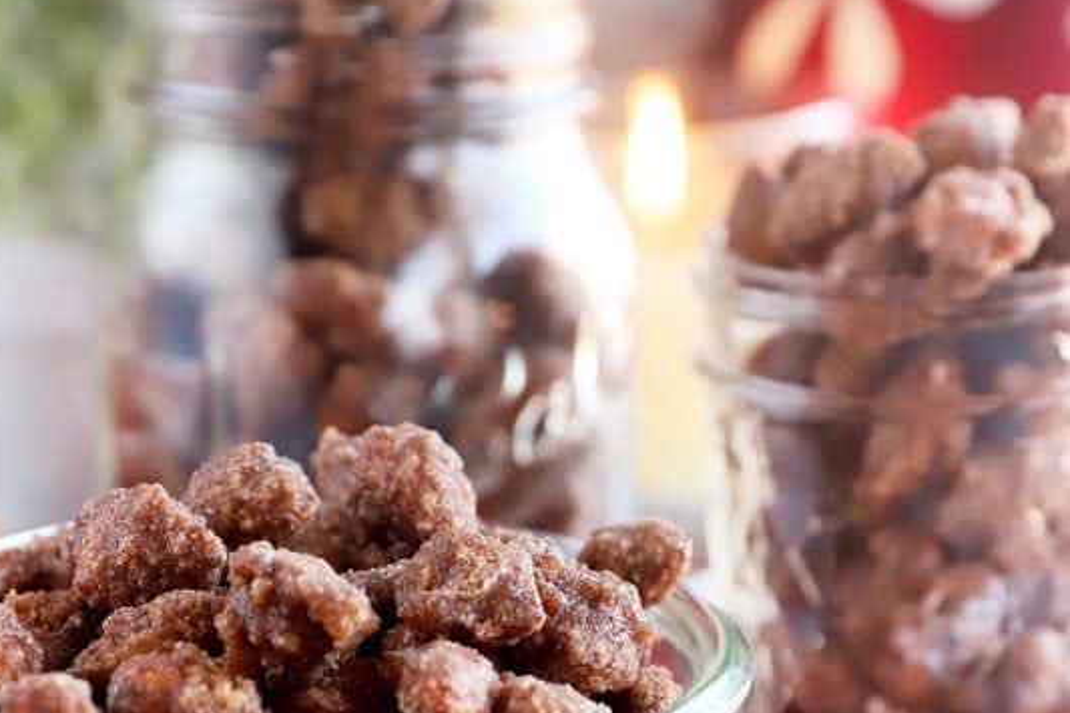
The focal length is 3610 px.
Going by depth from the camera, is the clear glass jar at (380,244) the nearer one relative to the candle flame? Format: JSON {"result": true}
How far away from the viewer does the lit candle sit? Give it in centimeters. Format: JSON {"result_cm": 68.3}
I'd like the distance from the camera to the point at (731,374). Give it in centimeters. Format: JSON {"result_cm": 53.2}
